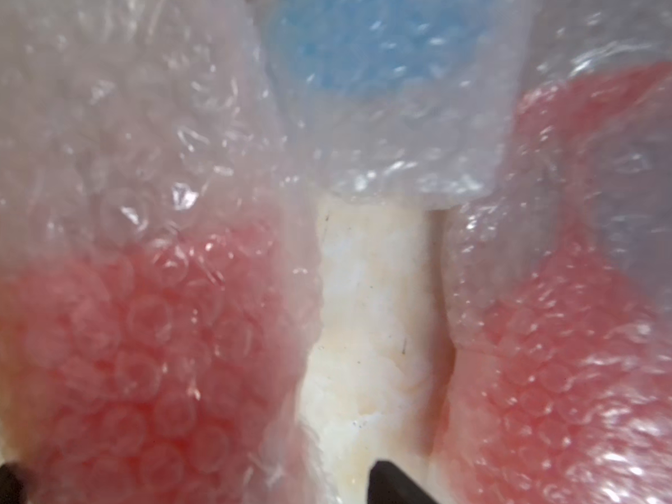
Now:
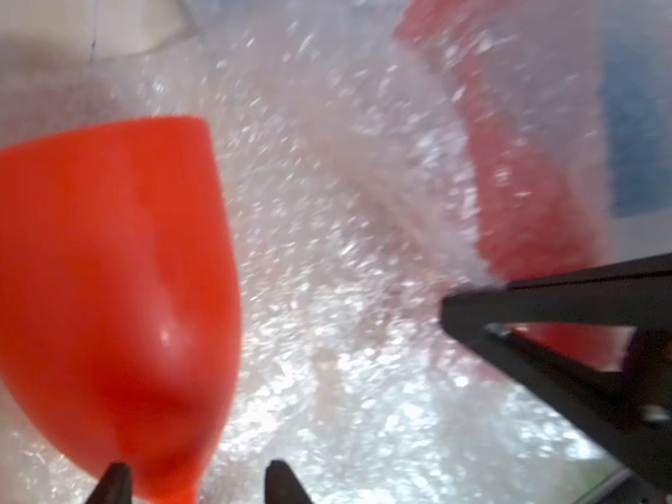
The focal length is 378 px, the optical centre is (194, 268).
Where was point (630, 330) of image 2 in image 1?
moved
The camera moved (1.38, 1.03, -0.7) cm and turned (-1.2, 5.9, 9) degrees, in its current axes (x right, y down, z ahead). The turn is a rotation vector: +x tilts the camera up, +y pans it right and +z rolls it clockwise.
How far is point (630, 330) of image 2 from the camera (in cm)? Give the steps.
Match in image 1: it moved, so can't triangulate
Depth ≈ 14.3 cm
